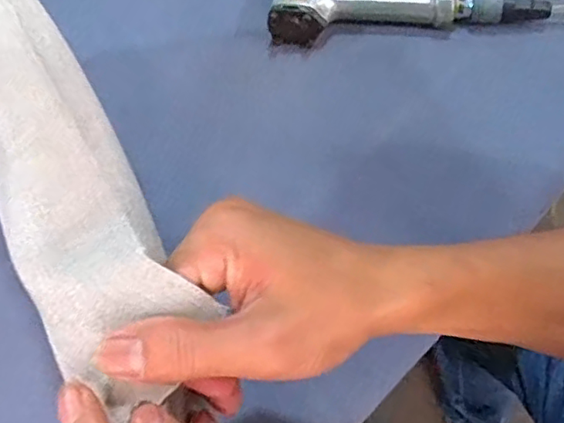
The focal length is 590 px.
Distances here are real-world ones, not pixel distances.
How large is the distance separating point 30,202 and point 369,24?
1.192 feet

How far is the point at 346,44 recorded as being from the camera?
1.739 ft

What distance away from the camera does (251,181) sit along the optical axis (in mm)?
505

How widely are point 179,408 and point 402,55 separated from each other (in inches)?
14.61

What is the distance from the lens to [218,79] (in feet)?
1.795

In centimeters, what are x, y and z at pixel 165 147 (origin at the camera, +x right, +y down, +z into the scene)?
(-10.0, -5.7, 52.6)

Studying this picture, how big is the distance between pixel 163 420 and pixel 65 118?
5.44 inches

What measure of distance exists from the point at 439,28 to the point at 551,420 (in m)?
0.402

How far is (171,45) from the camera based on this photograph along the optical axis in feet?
1.888

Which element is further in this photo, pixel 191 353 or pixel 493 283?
pixel 493 283

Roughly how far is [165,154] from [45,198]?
0.257 m

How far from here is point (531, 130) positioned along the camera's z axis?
472 millimetres

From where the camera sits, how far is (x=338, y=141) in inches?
19.60

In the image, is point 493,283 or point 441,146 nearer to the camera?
point 493,283

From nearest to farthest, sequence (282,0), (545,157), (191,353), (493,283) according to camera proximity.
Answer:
(191,353), (493,283), (545,157), (282,0)

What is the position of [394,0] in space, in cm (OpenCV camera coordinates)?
(10.4, -19.4, 51.7)

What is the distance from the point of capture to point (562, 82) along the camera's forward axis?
48.9cm

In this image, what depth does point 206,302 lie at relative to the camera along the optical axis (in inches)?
9.51

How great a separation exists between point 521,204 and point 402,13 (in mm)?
205

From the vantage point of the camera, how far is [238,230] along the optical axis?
24.2 cm

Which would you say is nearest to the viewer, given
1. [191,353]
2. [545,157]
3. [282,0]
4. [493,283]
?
[191,353]

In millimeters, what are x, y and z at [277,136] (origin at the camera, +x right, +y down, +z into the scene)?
(-3, -67, 514)

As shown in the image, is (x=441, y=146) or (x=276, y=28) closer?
(x=441, y=146)
